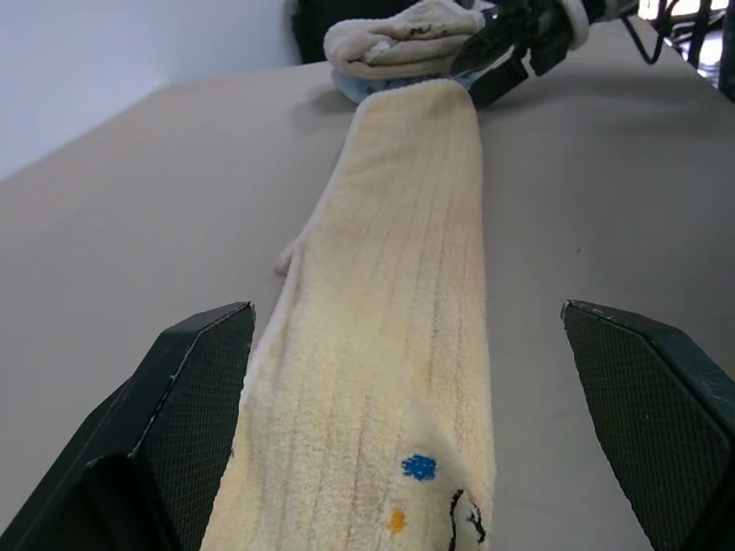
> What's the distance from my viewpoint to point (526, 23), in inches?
I'd estimate 14.5 in.
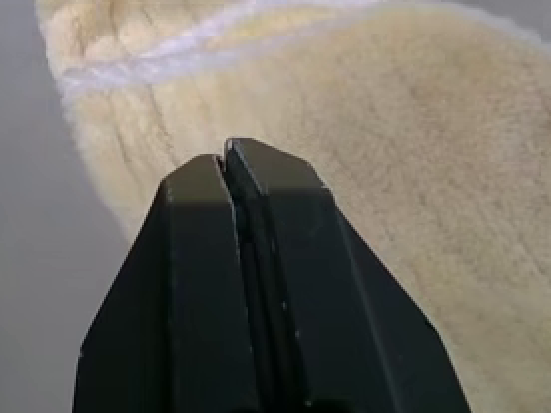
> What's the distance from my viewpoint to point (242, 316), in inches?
I'd estimate 2.6 in.
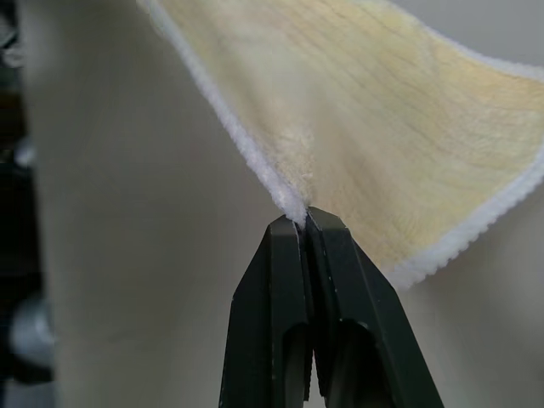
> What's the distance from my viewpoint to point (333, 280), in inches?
I'd estimate 2.5 in.
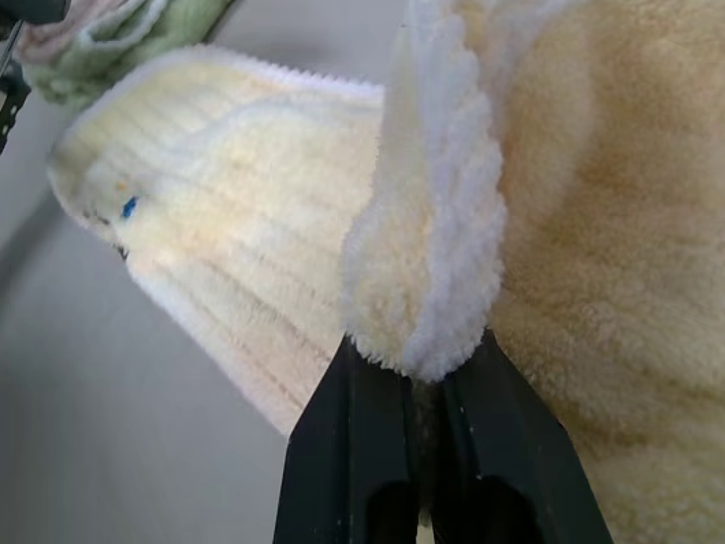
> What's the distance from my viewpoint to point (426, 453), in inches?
I'd estimate 2.7 in.
